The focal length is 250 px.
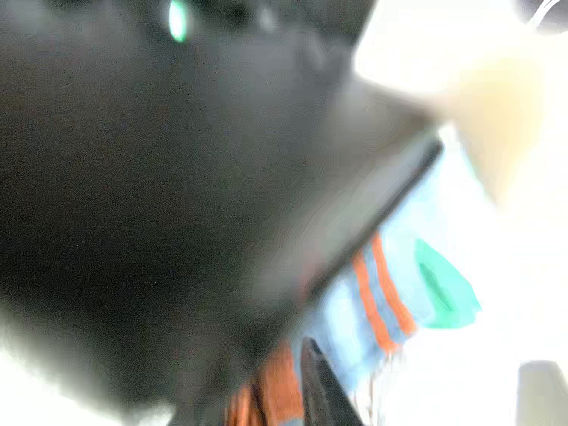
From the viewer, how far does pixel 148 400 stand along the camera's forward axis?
0.305 feet

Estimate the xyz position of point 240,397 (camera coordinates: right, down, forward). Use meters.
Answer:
(-0.019, 0.072, 0.107)

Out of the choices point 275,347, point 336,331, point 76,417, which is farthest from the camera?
point 336,331

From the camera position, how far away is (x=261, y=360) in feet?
0.383

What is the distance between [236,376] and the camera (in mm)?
109

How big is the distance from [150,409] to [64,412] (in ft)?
0.089

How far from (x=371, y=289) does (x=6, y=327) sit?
0.167 m

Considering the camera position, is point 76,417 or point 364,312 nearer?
point 76,417

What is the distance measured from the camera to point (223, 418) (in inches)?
2.47

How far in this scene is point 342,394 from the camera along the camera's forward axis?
2.70 inches

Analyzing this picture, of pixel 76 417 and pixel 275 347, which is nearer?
pixel 76 417

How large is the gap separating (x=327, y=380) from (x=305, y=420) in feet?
0.082

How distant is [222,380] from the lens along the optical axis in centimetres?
7.0

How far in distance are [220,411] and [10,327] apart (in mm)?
78

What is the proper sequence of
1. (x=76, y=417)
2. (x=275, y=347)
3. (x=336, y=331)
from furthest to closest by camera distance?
(x=336, y=331) > (x=275, y=347) > (x=76, y=417)

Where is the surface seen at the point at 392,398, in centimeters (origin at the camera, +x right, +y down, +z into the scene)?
(6.4, 10.3, 15.9)

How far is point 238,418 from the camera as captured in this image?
0.340 ft

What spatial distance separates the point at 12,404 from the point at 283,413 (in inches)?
3.79

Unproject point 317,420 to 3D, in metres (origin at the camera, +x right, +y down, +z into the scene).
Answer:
(0.009, 0.051, 0.069)

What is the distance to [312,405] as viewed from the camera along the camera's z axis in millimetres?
75

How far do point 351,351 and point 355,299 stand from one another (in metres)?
0.026

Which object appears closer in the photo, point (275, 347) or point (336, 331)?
point (275, 347)

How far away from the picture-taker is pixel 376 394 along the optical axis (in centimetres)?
15.4
